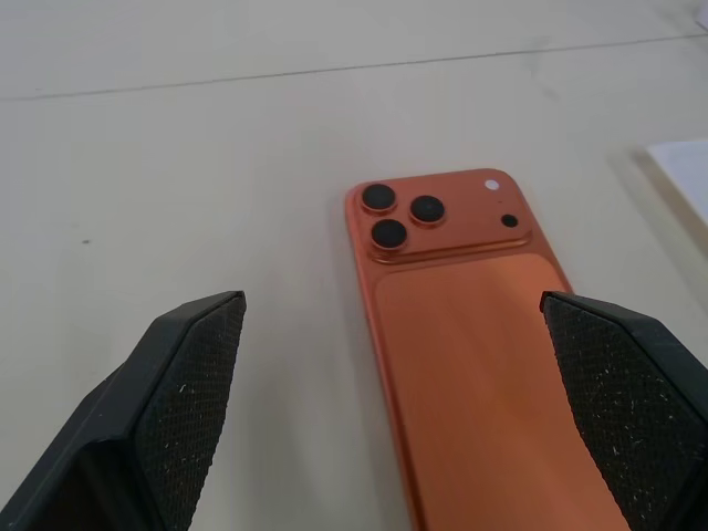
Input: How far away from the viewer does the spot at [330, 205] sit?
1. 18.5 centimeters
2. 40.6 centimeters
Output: 1
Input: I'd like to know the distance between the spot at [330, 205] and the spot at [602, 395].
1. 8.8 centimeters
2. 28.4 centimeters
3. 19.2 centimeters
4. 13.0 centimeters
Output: 4
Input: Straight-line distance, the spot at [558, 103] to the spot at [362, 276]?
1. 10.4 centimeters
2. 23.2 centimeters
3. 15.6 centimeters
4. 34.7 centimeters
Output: 3
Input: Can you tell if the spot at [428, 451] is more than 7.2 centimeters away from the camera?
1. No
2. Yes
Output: 2
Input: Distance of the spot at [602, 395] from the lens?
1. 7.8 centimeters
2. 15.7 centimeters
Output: 1
